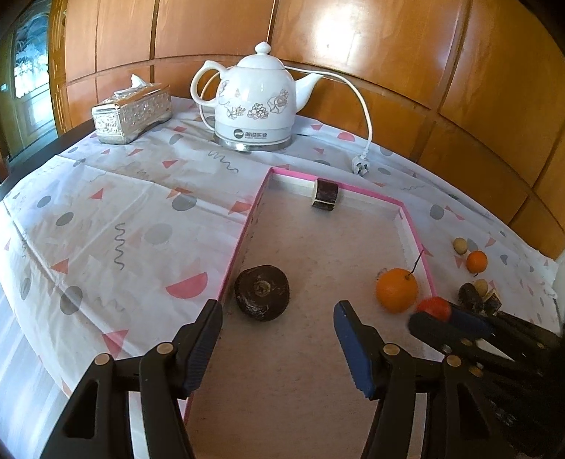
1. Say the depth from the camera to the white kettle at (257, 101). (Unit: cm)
31.7 cm
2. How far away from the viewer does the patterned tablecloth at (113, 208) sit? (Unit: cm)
22.8 cm
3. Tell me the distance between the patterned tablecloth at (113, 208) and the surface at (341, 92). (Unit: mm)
473 mm
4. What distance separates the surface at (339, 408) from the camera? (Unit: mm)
119 mm
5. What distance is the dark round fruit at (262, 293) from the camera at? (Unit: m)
0.157 m
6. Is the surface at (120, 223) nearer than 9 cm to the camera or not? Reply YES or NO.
NO
